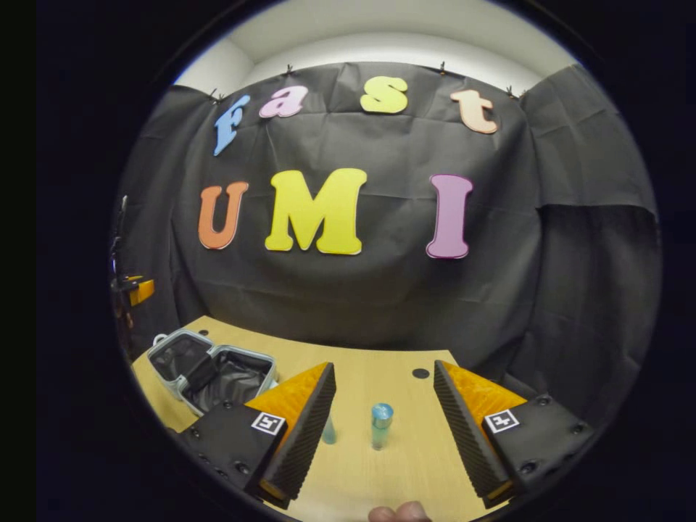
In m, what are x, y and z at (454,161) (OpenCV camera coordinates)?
(0.378, -0.429, 0.705)

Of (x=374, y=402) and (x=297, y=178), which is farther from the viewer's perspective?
(x=297, y=178)

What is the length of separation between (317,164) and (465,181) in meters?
0.541

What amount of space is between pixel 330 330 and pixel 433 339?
0.396m

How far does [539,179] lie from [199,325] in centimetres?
175.5

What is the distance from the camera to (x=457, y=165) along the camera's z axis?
70.4 cm

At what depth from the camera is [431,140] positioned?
71.2 cm

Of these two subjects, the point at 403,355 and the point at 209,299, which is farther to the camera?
the point at 209,299

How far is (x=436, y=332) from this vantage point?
2.539 feet

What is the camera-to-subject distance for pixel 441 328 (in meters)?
0.771

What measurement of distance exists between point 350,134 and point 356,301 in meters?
0.714

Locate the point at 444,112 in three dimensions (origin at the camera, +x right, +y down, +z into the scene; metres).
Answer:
(0.369, -0.719, 0.700)

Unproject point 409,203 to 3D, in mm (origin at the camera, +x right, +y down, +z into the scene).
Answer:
(201, -219, 713)

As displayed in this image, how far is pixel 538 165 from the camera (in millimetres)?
701

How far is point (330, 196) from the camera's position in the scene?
2.483ft

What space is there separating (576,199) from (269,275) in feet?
4.237

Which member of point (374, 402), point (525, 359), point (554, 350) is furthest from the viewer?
point (525, 359)

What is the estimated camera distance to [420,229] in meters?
0.710

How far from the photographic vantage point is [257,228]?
848 mm

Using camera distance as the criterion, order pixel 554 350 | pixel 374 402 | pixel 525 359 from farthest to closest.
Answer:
pixel 525 359
pixel 554 350
pixel 374 402

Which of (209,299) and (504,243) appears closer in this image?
(504,243)

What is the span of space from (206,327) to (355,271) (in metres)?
0.754

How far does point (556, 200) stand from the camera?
0.626 meters
